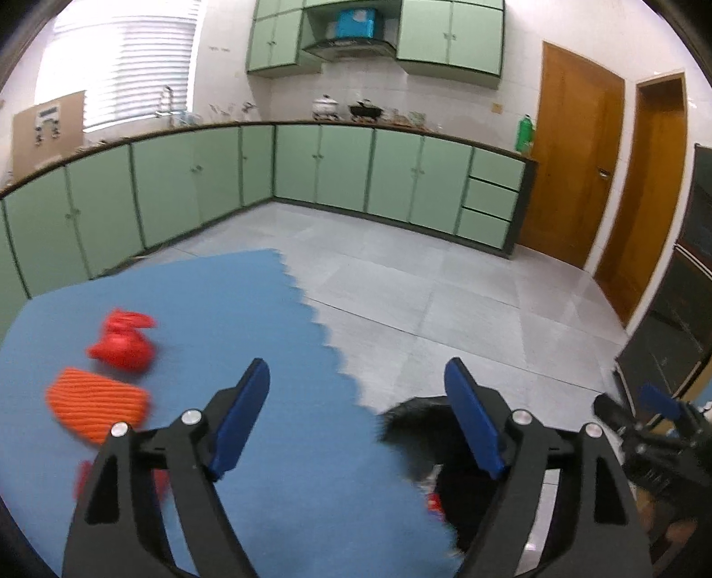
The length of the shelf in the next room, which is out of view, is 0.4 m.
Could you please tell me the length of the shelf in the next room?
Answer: 0.4 m
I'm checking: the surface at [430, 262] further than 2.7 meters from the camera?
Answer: Nope
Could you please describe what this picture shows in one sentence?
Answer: A gripper's two fingers reach over a table with a blue cover and a few red and orange items on it, in a kitchen with green cabinets and a pale tiled floor.
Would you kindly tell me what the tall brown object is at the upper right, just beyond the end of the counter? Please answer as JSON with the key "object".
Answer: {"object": "wooden door"}
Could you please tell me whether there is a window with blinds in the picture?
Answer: Yes, there is.
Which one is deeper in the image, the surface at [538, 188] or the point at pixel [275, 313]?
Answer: The surface at [538, 188]
